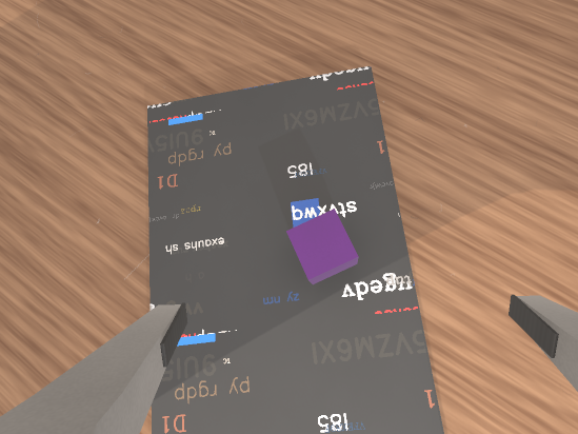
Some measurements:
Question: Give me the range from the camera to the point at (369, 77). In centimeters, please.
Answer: ~22.7 cm.

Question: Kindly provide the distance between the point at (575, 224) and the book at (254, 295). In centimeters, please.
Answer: ~16.8 cm.

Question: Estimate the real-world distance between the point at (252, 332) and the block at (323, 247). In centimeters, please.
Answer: ~5.9 cm.

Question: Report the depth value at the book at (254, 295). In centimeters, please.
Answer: ~20.5 cm.

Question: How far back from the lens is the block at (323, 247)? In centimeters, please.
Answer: ~18.1 cm.

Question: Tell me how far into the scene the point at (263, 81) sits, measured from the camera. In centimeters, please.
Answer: ~24.8 cm.

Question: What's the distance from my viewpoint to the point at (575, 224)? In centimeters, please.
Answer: ~20.2 cm.

